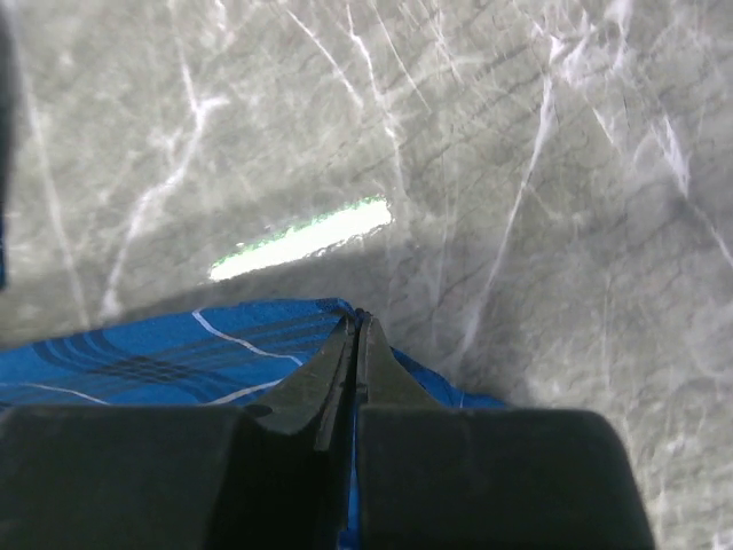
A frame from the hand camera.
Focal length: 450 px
farther from lens, point (268, 151) or point (664, 245)	point (268, 151)
point (190, 124) / point (268, 151) distance (m)	0.05
true distance point (660, 70) to point (70, 230) (m)	0.32
viewer distance to point (70, 230) (m)	0.28
farther item, point (660, 70) vs point (335, 225)	point (335, 225)
point (190, 124) depth from viewpoint (m)	0.24
distance point (112, 351) to point (335, 225) (m)	0.17
